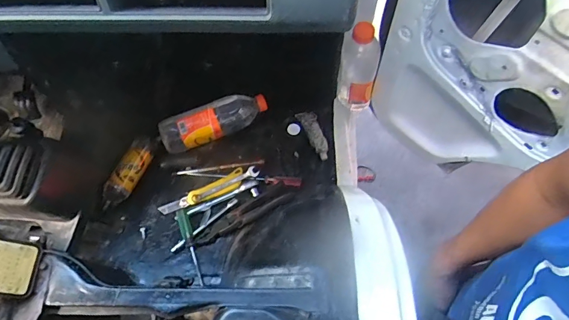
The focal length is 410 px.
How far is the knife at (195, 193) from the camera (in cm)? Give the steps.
Edges: (161, 213), (243, 172)
Actual span across the line of sight ≈ 20.0 cm
Span in the image = sqrt((243 - 161)^2 + (213 - 172)^2) = 92 px
Distance = focal length * actual span / span in the image = 410 * 20.0 / 92 = 89.1 cm
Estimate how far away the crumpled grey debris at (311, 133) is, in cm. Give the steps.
Edges: (300, 112), (327, 159)
Actual span across the line of sight ≈ 12.6 cm
Span in the image = sqrt((327 - 300)^2 + (159 - 112)^2) = 54 px
Distance = focal length * actual span / span in the image = 410 * 12.6 / 54 = 95.7 cm
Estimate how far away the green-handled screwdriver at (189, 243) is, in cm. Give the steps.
Edges: (179, 209), (204, 286)
Actual span across the line of sight ≈ 16.6 cm
Span in the image = sqrt((204 - 179)^2 + (286 - 209)^2) = 81 px
Distance = focal length * actual span / span in the image = 410 * 16.6 / 81 = 84.0 cm
